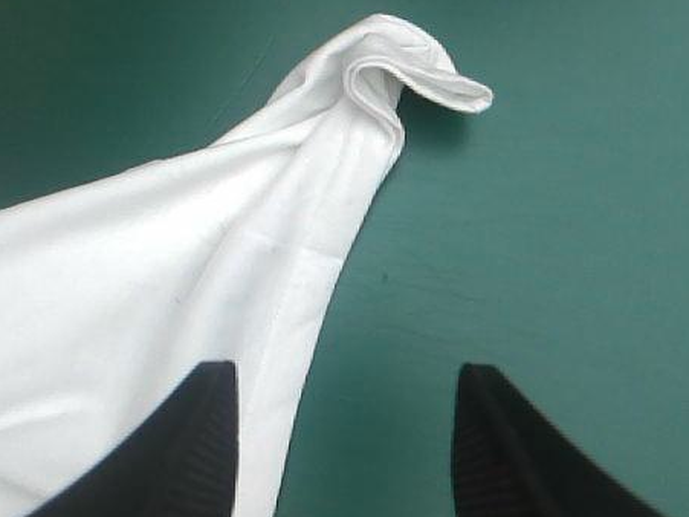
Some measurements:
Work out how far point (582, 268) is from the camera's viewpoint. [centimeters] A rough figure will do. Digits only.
33
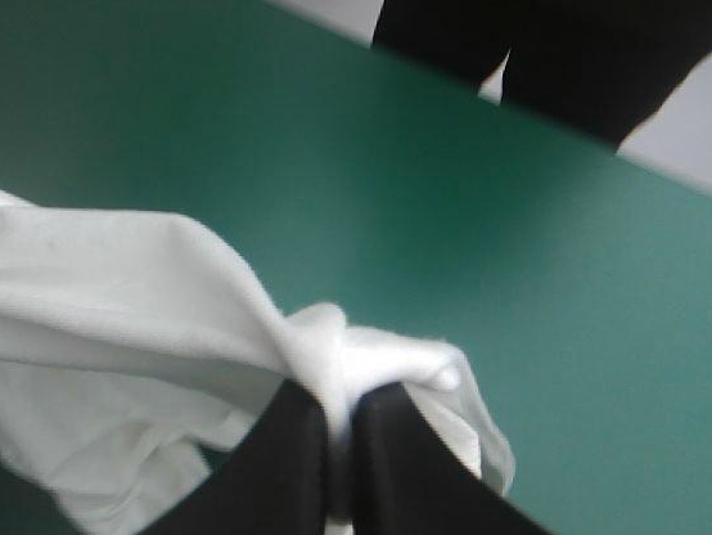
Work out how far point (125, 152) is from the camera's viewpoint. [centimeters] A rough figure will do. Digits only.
53
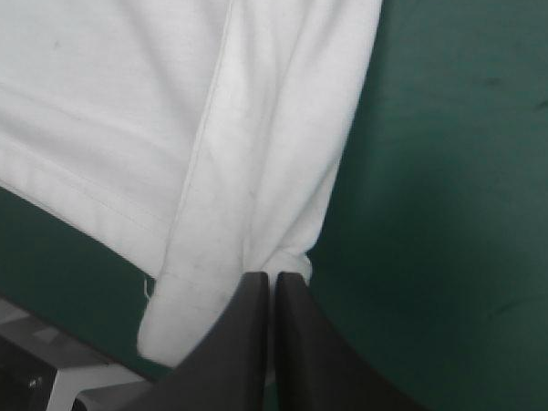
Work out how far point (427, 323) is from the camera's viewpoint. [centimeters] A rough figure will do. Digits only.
18
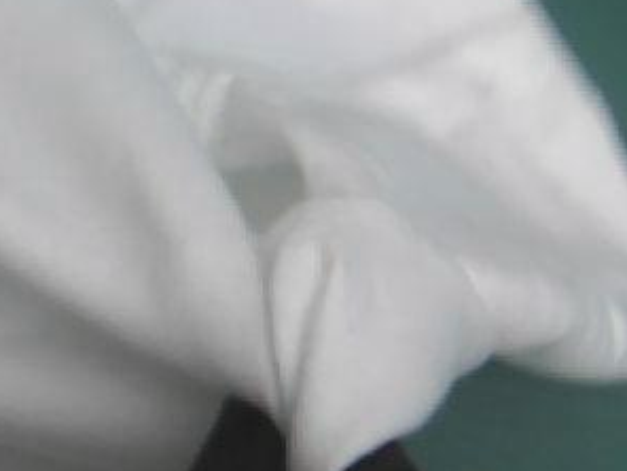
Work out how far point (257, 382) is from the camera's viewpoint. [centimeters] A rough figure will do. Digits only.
12
